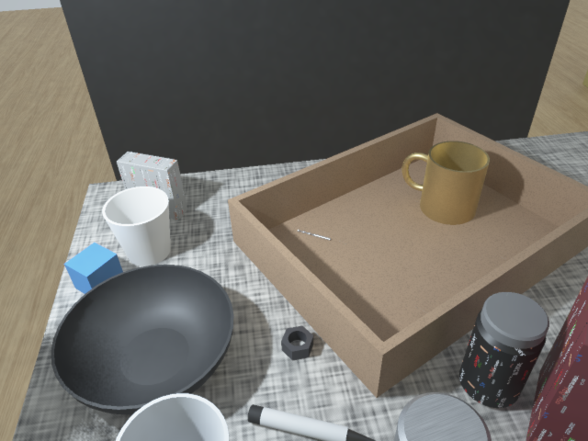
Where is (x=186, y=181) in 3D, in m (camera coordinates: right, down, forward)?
(-0.179, -0.065, 0.818)

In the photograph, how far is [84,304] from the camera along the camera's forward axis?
55.3 centimetres

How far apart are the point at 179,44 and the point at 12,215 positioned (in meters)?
1.568

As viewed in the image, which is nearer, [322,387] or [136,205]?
[322,387]

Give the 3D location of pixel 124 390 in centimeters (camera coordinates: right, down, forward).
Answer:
(-17.8, 17.8, 51.4)

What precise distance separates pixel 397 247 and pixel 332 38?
459 millimetres

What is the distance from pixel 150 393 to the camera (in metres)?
0.510

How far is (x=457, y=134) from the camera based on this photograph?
2.587 ft

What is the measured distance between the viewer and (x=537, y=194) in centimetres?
70.7

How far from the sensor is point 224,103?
971mm

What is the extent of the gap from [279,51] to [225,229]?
39.5 centimetres

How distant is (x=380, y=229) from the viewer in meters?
0.705

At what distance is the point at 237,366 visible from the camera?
539mm

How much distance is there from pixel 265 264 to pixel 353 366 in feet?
0.576

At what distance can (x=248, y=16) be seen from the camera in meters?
0.873

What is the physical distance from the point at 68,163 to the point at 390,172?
2.010m

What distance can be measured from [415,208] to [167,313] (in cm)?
39.1

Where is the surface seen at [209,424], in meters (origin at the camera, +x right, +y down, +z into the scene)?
(-0.072, 0.172, 0.413)

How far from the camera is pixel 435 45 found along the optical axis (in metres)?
0.960
